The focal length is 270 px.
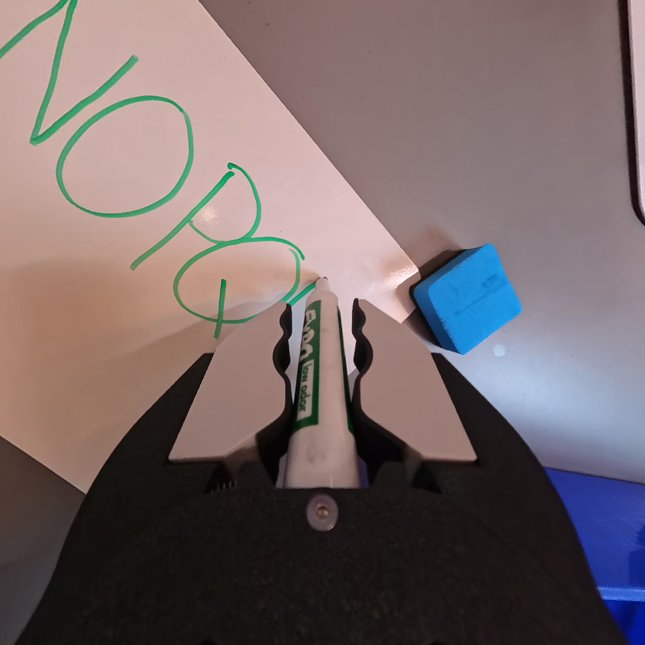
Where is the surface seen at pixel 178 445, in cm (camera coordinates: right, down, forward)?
(-3.5, 2.9, 6.5)

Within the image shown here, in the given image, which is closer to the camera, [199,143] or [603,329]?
[199,143]

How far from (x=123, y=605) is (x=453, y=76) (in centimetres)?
24.5

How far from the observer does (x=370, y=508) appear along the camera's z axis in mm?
50

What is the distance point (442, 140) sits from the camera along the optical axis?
16.3 centimetres

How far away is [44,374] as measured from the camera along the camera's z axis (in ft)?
0.468

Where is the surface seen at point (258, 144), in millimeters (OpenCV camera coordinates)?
(-35, -96, 146)

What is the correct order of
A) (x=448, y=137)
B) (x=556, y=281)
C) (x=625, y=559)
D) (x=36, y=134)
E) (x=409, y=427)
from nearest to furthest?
1. (x=409, y=427)
2. (x=625, y=559)
3. (x=36, y=134)
4. (x=448, y=137)
5. (x=556, y=281)

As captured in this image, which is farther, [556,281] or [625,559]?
[556,281]

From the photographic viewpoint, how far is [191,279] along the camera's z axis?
0.490 feet

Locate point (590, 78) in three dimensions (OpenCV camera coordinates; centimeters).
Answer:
(17.1, -15.6, 17.3)

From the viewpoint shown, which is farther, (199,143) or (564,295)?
(564,295)

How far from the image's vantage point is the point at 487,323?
160 millimetres

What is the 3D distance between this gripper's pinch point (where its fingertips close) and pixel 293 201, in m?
0.063

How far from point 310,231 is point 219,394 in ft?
0.360

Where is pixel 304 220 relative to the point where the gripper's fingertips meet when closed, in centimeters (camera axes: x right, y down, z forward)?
(-1.0, -5.0, 1.1)

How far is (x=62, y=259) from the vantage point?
13.8cm

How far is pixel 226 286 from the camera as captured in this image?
0.153m

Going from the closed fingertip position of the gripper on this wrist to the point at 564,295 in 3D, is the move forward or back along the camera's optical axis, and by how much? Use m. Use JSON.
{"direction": "forward", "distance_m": 0.047}

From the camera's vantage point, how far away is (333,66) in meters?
0.148

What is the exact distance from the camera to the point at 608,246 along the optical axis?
0.629 ft

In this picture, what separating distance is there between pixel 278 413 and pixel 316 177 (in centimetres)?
13.4

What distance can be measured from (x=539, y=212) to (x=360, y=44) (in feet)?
0.490

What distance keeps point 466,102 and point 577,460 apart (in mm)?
270

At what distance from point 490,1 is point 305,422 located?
251 mm

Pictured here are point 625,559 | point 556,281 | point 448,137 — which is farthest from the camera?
point 556,281

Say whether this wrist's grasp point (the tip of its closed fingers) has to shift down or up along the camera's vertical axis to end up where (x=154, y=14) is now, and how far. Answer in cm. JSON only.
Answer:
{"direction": "up", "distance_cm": 14.1}
